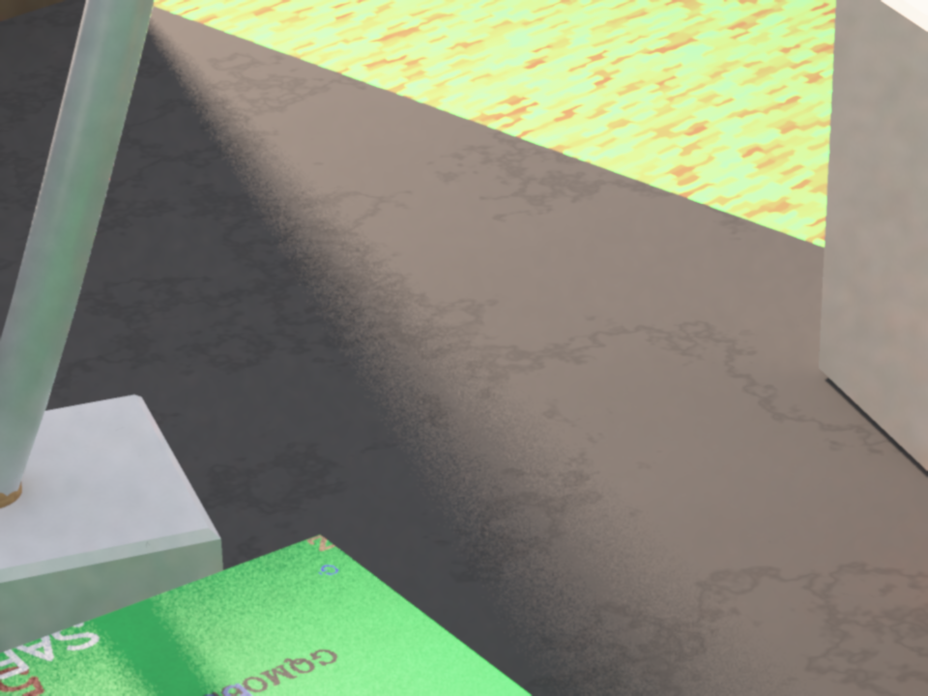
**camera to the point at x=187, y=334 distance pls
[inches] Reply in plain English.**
From the viewpoint of this photo, the point at x=187, y=334 is 27.9in away.

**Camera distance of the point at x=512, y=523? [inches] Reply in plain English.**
From where the picture was taken, the point at x=512, y=523 is about 24.4in away.

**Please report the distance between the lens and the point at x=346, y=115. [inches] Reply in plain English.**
From the viewpoint of this photo, the point at x=346, y=115 is 33.1in away.

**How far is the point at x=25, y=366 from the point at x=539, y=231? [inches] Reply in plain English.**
The distance separating the point at x=25, y=366 and the point at x=539, y=231 is roughly 9.3in.

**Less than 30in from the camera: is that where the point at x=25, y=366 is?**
yes

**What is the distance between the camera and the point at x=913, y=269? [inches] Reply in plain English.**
The point at x=913, y=269 is at a depth of 24.6in.

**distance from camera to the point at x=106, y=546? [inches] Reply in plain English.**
From where the picture was taken, the point at x=106, y=546 is about 22.1in away.

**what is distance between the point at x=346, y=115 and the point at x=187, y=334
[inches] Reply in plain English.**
The direct distance between the point at x=346, y=115 and the point at x=187, y=334 works out to 6.0in.

